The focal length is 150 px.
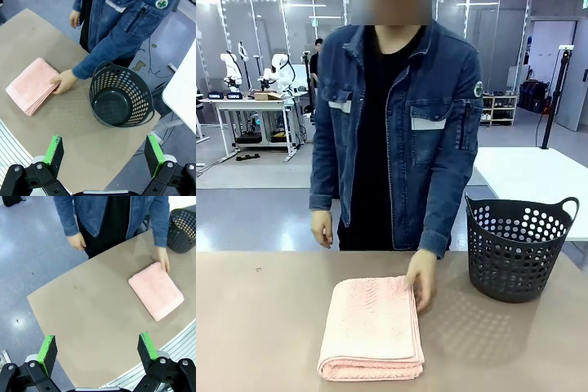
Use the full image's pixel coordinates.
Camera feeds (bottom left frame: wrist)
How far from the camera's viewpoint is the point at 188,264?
0.793 m

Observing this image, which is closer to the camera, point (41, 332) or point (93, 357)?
point (93, 357)

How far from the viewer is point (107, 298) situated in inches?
29.17

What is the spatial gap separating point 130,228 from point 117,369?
0.719m

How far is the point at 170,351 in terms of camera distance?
0.788 m

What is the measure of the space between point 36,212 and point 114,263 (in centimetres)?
208.3

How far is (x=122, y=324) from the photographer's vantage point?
0.703 m

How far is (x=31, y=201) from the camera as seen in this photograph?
2172 mm

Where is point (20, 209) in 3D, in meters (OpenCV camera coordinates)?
(-1.400, -1.535, 2.125)

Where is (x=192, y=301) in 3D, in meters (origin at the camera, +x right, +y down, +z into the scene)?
(0.540, 0.039, 0.728)

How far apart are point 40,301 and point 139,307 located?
20.35 inches

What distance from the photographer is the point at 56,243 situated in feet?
6.129

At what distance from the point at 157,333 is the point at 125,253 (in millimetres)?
468

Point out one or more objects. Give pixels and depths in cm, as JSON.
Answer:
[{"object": "towel", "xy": [155, 291], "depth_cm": 68.9}]

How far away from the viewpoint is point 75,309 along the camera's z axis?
0.728 metres

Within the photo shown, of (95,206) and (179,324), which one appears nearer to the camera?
(95,206)

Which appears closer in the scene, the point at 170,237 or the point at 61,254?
the point at 170,237

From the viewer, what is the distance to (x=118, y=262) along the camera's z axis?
796mm
